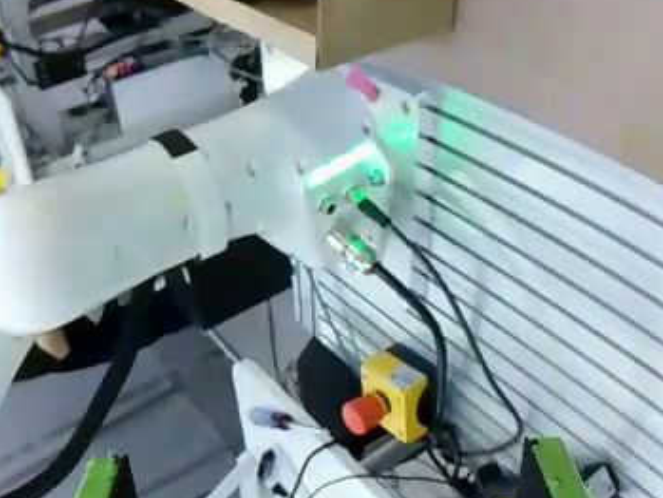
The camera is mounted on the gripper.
what's the real distance the spot at (190,92) to the spot at (654,149)
Use mm. Tell me briefly.
Roughly 393 millimeters.
How far is the spot at (306,35) from me, looking through this camera? Use mm. Tell me briefly.
262 millimeters.
Give the depth of the spot at (599,8) relative to the camera. Use mm. Answer in a sentence.
It's 248 millimeters away.
From where the camera is, is the spot at (624,63) the more distant one compared to the spot at (190,92)? Answer yes or no.
No.
how far is it the spot at (660,143) to the spot at (599,8)
Use mm. Tell me briefly.
Close to 58 millimeters.
